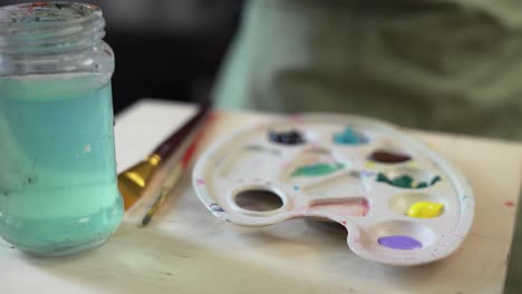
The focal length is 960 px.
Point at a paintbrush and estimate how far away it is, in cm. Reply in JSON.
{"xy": [175, 174], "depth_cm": 76.8}
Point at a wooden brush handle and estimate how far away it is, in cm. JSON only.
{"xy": [182, 133], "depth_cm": 84.4}
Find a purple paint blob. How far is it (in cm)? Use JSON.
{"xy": [399, 243], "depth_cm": 66.6}
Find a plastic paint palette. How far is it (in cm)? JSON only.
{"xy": [340, 186], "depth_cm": 73.9}
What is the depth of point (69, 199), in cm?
64.0
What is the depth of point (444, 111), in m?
1.048
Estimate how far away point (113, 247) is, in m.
0.673
